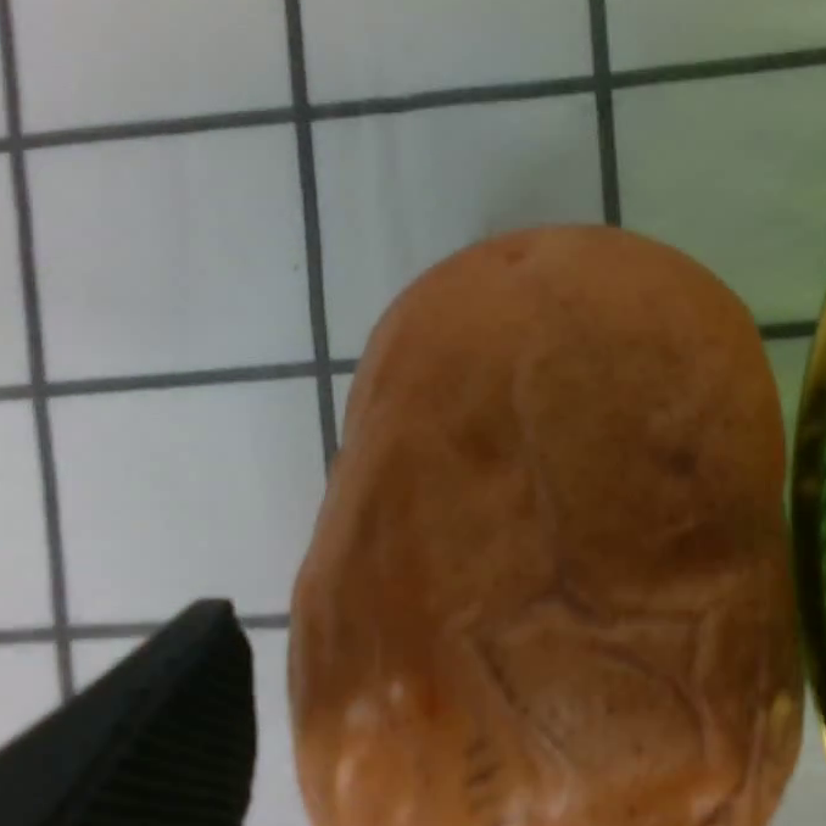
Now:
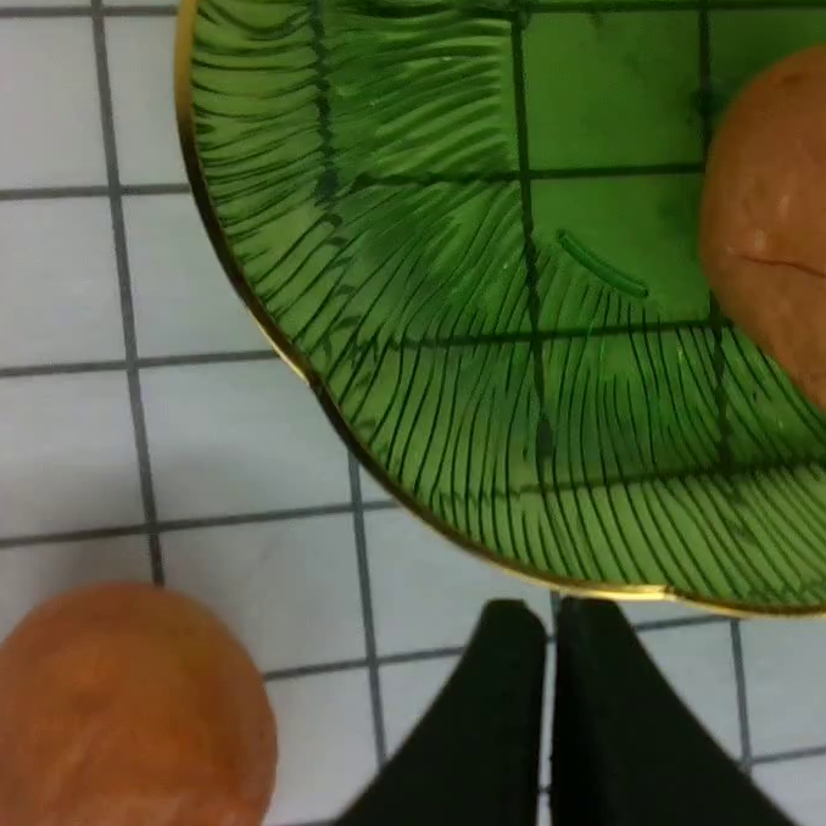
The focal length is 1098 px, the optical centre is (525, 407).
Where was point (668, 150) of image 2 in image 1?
out of view
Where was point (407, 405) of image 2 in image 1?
out of view
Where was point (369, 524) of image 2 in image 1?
out of view
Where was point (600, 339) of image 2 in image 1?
out of view
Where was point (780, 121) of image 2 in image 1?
out of view
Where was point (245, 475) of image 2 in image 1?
out of view
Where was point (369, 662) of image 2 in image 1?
out of view
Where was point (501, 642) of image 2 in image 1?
on the gripper
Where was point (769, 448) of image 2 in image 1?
out of view
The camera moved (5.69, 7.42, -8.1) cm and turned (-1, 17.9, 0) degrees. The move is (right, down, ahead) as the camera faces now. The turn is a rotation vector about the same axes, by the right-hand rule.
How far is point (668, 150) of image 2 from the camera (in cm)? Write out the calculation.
In image 1: out of view, so can't triangulate
Estimated depth: about 27.0 cm
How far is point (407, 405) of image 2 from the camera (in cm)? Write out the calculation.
In image 1: out of view, so can't triangulate
Estimated depth: about 24.4 cm
